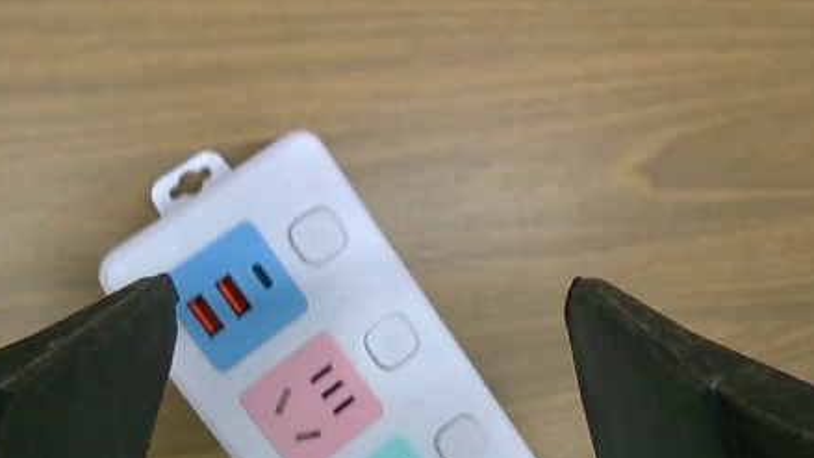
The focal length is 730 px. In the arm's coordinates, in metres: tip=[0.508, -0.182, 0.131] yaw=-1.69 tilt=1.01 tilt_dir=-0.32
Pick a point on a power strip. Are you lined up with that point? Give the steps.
Power strip: pixel (317, 364)
Going straight down, the gripper lands at: (304, 288)
Gap right in the picture ≈ 0.004 m
Gap up in the picture ≈ -0.024 m
Picture right, in the arm's axes = (cos(yaw), sin(yaw)) = (cos(-1.69), sin(-1.69)) = (-0.119, -0.993)
Picture up, in the arm's axes = (-sin(yaw), cos(yaw)) = (0.993, -0.119)
Move = gap right × picture right + gap up × picture up = 0.004 × (-0.119, -0.993) + (-0.024) × (0.993, -0.119) = (-0.024, -0.001) m
Target = tip + move = (0.508, -0.182) + (-0.024, -0.001) = (0.484, -0.183) m
Length of the move = √((-0.024)² + (-0.001)²) = 0.024 m
Lined up (within 0.02 m)? 0.024 ≥ 0.02, so no
